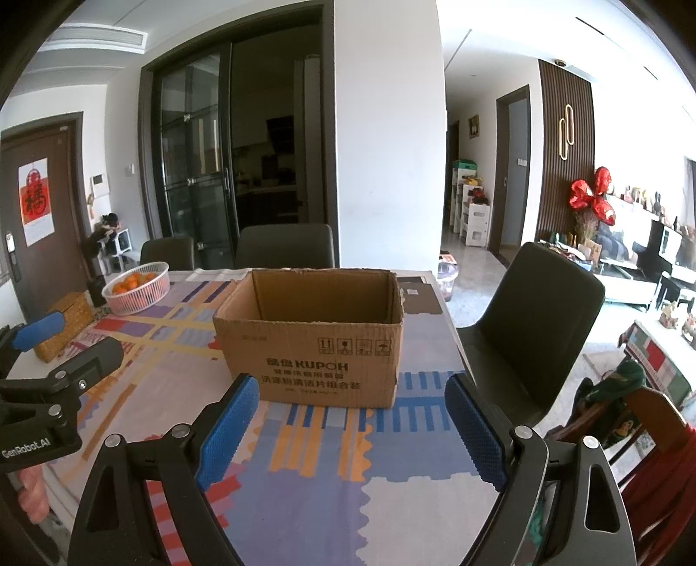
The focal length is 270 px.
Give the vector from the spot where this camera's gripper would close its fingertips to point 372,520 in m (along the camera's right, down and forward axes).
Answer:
(0.021, 0.199, 0.085)

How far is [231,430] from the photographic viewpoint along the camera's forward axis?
81 millimetres

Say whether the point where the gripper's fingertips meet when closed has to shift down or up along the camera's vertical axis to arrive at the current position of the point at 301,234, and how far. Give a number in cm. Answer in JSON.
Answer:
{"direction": "up", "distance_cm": 26.6}

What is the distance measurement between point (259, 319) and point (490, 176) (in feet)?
12.003

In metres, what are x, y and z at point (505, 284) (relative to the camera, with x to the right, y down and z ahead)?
(0.490, -0.051, 0.759)

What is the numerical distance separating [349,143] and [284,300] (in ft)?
3.858

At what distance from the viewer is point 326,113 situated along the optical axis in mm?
1183

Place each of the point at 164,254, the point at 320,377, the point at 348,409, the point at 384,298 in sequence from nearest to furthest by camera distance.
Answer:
the point at 320,377 < the point at 348,409 < the point at 384,298 < the point at 164,254

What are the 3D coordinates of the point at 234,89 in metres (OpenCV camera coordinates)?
(-0.804, -1.438, 1.286)

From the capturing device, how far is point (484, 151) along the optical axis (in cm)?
301.8

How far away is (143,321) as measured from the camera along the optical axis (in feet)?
1.825

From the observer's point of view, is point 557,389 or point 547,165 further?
point 547,165

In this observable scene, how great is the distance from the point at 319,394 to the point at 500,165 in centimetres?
358.9

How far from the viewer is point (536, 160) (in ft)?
5.888

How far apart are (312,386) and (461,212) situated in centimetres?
389.4

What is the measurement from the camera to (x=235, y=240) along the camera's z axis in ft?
5.649

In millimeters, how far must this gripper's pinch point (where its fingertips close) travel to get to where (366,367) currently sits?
188

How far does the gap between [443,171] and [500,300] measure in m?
0.868

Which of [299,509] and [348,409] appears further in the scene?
[348,409]

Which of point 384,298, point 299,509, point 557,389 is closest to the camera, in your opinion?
point 299,509

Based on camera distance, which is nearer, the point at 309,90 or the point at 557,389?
the point at 557,389

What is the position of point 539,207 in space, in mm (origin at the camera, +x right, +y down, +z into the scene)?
(1691, -831, 1891)

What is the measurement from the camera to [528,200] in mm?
2066

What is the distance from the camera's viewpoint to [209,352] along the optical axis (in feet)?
1.530

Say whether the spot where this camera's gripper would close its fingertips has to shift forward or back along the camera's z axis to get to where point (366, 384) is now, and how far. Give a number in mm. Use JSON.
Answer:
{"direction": "forward", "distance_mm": 199}

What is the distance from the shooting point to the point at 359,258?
1578mm

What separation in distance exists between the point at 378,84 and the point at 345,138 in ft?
1.219
